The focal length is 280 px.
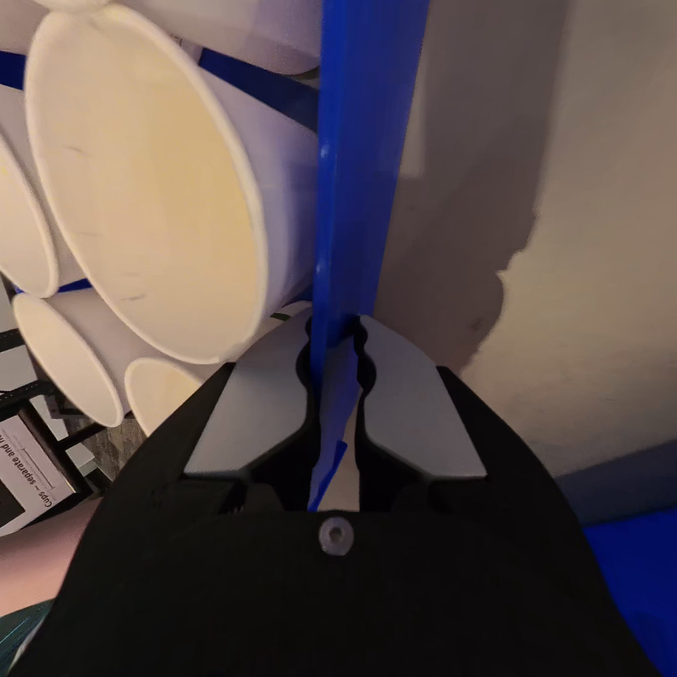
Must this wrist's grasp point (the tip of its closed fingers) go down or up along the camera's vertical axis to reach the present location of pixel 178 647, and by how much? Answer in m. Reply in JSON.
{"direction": "down", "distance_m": 0.051}

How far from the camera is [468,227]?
0.140m

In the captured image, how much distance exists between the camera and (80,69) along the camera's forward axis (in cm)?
6.7

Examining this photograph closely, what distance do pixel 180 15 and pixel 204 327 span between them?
84 millimetres

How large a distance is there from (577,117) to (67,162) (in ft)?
0.579

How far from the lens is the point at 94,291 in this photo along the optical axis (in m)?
0.165

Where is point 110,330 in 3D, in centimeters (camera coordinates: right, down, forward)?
(-12.4, -0.4, 15.4)

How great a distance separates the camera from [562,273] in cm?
13.1

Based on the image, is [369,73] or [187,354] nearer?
[369,73]

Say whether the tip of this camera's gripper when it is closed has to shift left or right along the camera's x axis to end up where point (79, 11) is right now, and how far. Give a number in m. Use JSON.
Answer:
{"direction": "left", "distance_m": 0.050}

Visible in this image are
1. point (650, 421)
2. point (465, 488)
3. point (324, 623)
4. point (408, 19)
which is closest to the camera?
point (324, 623)

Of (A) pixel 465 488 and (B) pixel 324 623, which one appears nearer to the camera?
(B) pixel 324 623

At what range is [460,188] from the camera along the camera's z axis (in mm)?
134

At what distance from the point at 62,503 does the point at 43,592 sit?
1.525ft

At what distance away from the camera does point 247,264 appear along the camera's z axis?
10.2 cm

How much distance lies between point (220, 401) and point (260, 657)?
0.175 ft

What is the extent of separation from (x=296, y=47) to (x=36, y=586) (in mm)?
444

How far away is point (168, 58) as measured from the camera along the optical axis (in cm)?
6.0

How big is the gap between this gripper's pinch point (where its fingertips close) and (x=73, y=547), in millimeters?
352

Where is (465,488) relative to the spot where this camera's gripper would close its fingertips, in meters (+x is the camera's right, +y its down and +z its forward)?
(0.027, 0.042, -0.082)

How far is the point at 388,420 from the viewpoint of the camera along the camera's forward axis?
0.074 metres

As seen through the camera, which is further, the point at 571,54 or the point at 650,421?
the point at 650,421

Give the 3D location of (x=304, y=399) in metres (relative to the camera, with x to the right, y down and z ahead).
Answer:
(-0.009, 0.017, 0.080)

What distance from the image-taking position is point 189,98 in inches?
2.97

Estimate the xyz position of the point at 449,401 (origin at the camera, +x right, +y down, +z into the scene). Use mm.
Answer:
(32, 18, 81)

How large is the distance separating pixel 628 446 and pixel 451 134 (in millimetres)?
182

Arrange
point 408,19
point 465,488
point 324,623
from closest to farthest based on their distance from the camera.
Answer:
point 324,623
point 465,488
point 408,19
